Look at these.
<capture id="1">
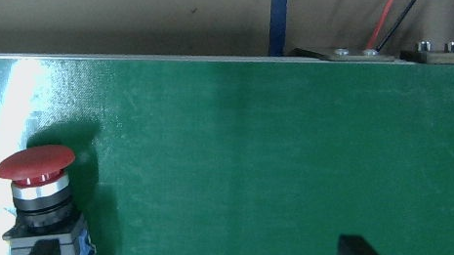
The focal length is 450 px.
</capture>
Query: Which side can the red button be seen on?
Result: left
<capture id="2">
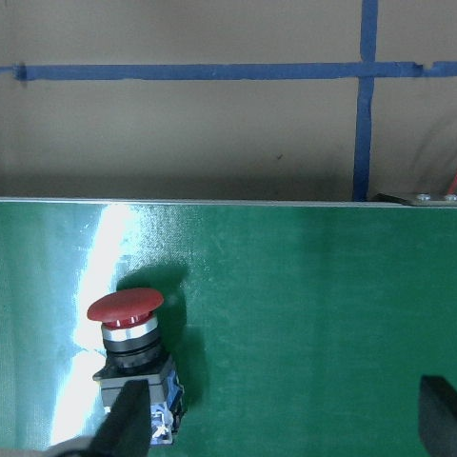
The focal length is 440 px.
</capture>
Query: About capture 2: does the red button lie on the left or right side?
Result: left
